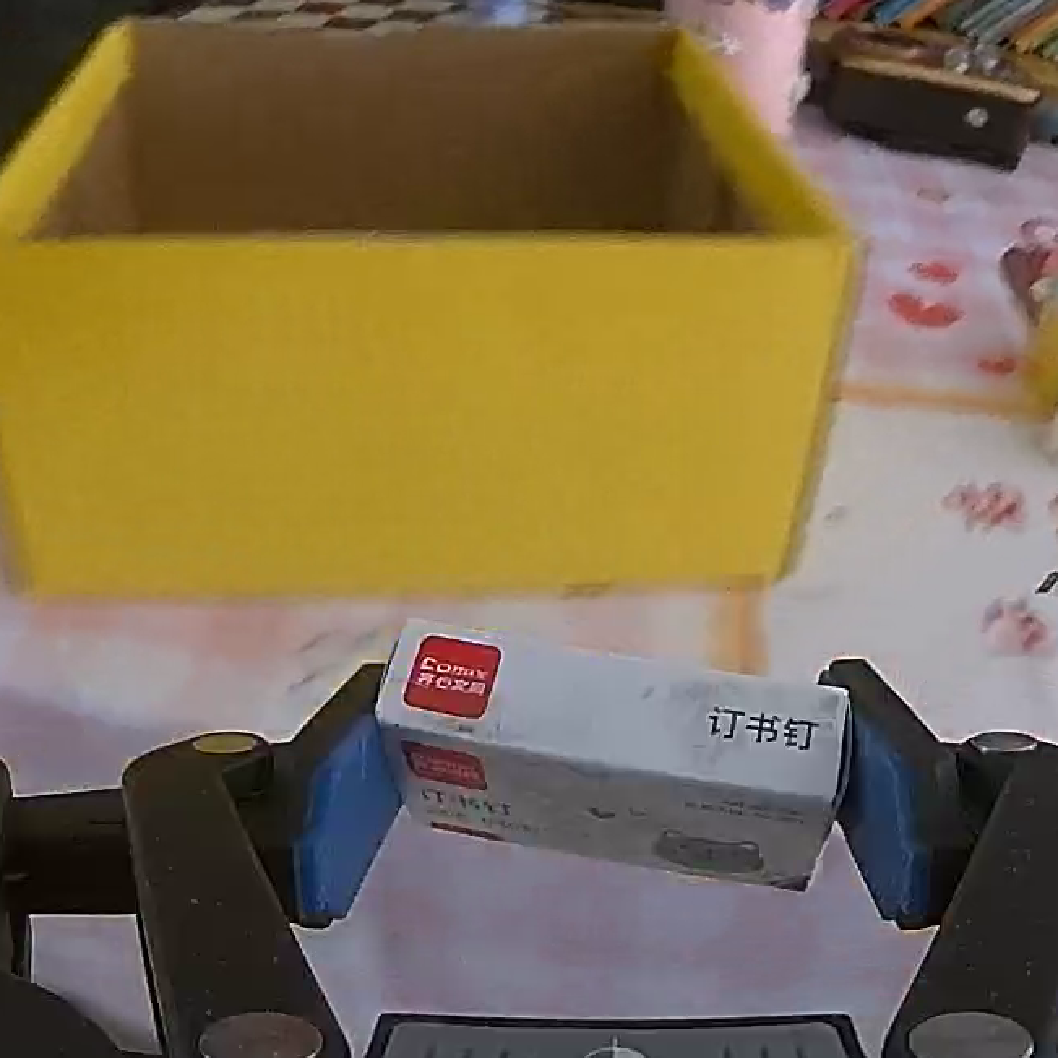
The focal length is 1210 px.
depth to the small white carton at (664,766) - 4.7 inches
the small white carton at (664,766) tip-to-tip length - 1.9 inches
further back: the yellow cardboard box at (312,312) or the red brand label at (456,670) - the yellow cardboard box
